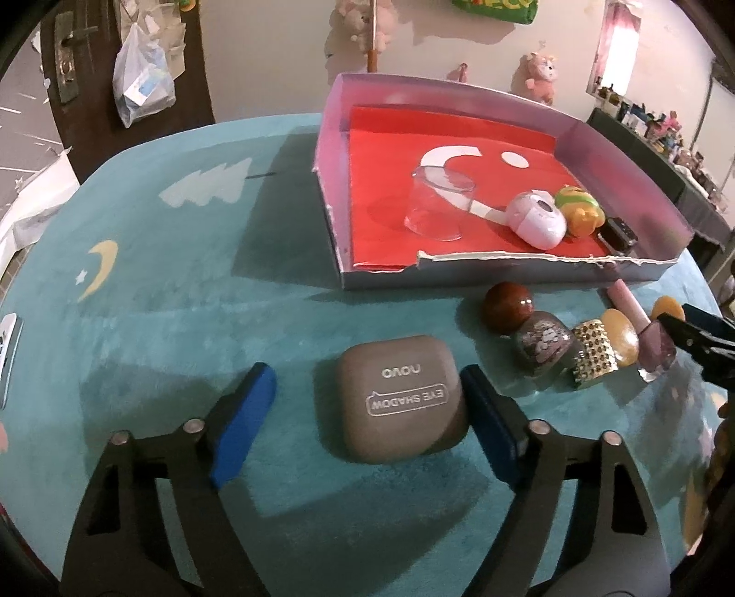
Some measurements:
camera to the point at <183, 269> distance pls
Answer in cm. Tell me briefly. The camera sees the point at <183, 269> at a depth of 14.9 centimeters.
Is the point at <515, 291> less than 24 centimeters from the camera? Yep
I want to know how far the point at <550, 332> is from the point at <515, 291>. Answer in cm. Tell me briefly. The distance separating the point at <550, 332> and the point at <515, 291> is roughly 2.6 centimeters.
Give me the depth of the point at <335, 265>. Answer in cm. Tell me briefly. The distance from the camera to the point at <335, 265> is 15.3 centimeters.
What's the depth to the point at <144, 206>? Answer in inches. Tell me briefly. In this image, the depth of the point at <144, 206> is roughly 7.5 inches.
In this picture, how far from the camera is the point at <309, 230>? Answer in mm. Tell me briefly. The range from the camera to the point at <309, 230> is 170 millimeters.
